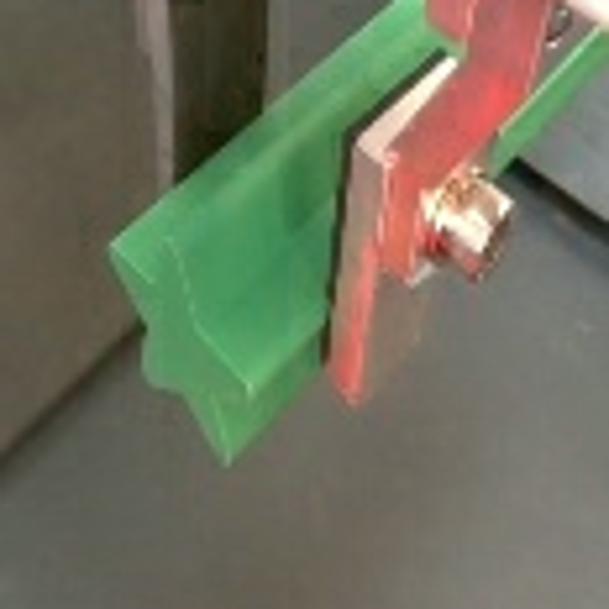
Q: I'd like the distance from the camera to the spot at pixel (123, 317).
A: 318 mm
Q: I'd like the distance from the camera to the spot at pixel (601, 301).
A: 370 mm
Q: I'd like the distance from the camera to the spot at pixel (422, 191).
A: 119 mm
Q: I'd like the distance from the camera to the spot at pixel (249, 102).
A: 155 mm
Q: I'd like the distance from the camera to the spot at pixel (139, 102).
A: 326 mm
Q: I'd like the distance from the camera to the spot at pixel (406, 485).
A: 307 mm
